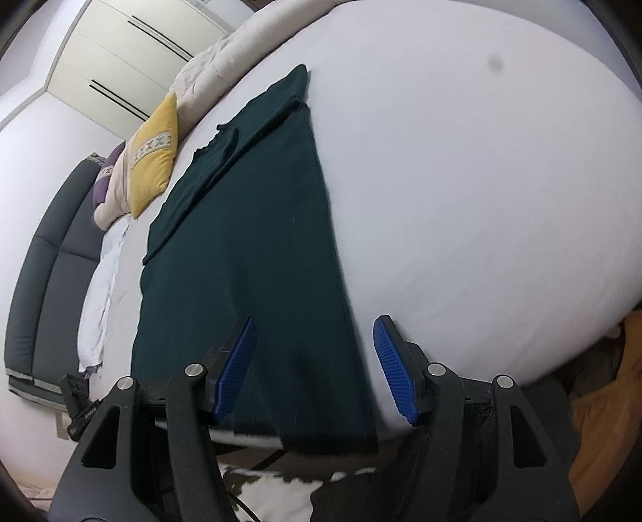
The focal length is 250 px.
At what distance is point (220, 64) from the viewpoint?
2.320 feet

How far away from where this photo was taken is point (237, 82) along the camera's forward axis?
80.6 cm

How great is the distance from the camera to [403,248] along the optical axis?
15.4 cm

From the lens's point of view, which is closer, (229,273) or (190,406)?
(190,406)

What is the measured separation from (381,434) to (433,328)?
72 mm

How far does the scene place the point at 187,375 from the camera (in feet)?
0.23

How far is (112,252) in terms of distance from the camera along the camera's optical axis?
1.10 m

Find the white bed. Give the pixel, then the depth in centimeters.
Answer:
(481,200), 12.8 centimeters

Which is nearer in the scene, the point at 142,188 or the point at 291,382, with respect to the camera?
the point at 291,382

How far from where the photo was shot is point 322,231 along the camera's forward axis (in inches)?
8.07

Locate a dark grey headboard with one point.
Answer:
(48,261)

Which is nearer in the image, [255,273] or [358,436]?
[358,436]

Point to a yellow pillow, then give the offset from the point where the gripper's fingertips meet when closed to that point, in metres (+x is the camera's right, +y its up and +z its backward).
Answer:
(154,160), offset (-0.659, 0.438, -0.670)

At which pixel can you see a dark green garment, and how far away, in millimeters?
(249,240), 267 millimeters

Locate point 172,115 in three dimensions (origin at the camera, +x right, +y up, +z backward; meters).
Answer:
(-0.640, 0.642, -0.836)

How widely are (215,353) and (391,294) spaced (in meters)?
0.11

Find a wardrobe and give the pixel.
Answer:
(120, 60)

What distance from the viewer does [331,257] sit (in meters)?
0.19

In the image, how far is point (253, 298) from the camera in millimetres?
228

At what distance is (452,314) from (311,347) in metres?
0.10

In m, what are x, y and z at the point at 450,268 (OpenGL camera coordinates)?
(0.079, -0.006, -0.129)

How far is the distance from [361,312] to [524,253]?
10.9cm
